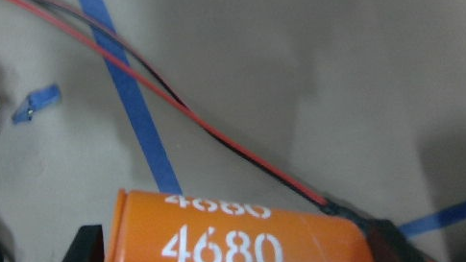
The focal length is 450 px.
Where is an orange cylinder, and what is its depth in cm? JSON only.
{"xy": [180, 250], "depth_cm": 12.0}
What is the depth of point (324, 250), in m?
0.128
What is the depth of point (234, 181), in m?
0.220
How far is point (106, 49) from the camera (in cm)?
20.3
